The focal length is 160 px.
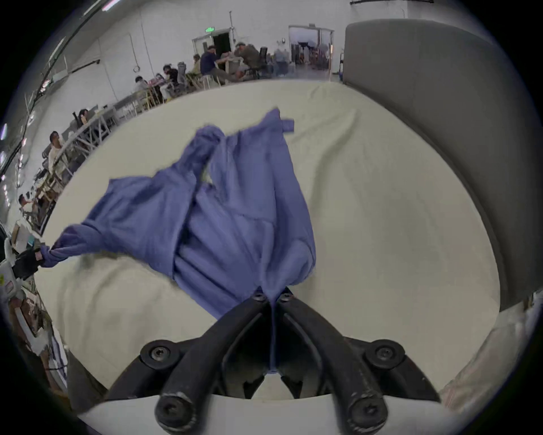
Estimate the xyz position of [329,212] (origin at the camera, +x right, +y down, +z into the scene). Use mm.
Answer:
(76, -7, 202)

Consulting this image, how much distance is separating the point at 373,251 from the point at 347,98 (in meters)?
0.717

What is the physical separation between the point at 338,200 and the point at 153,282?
0.273 meters

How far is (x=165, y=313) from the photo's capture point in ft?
0.458

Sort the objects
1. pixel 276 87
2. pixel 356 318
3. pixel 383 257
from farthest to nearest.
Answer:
pixel 276 87 > pixel 383 257 > pixel 356 318

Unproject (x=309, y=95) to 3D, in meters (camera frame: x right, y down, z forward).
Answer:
(0.161, -0.514, 0.540)

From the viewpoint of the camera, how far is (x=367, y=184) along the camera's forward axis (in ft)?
0.747

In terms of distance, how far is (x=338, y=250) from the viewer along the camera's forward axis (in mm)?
172

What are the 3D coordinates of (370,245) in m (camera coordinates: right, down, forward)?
(0.121, 0.035, 0.170)

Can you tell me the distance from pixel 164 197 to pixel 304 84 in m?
0.957

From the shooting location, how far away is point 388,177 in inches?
9.25

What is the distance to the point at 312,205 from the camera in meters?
0.193

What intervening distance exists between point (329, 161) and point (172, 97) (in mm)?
5047

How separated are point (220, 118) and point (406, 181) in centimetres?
51.4

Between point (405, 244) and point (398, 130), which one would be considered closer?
point (405, 244)

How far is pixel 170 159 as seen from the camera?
31.2 centimetres

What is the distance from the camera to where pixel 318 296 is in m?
0.146

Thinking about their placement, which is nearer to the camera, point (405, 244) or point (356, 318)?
point (356, 318)

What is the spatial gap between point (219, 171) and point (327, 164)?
178 mm

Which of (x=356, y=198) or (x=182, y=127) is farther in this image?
(x=182, y=127)

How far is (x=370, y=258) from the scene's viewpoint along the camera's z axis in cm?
16.2

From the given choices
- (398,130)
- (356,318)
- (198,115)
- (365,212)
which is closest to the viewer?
(356,318)

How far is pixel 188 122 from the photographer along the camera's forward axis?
44.7 centimetres
